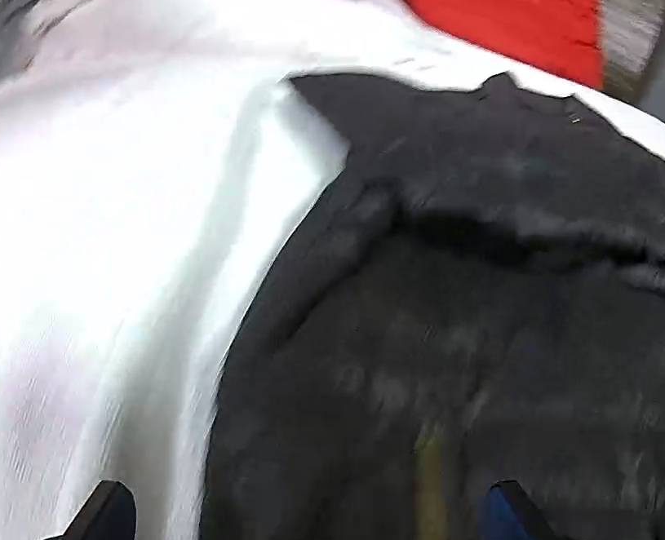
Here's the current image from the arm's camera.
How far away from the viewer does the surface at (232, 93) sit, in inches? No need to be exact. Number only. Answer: 16
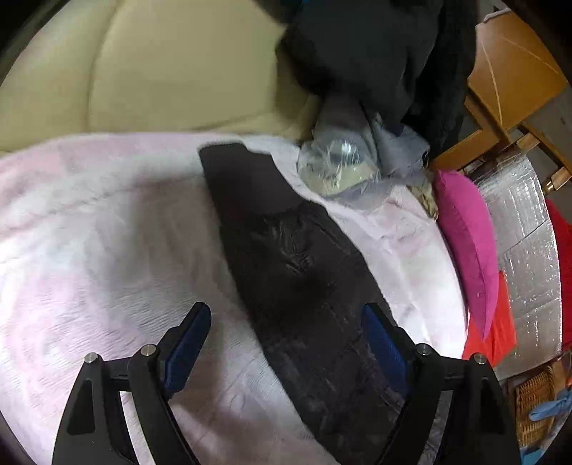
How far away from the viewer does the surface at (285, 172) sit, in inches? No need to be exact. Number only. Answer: 9
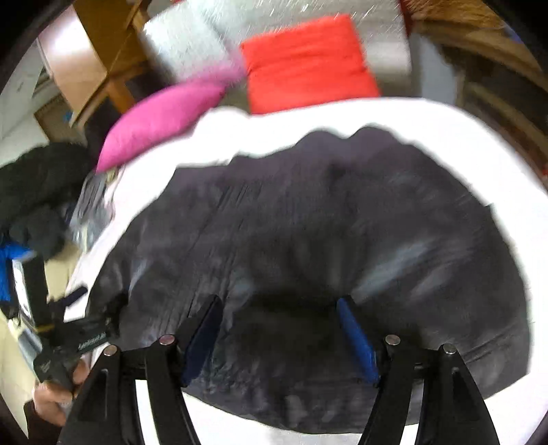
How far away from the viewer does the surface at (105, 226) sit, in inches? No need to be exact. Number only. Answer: 20
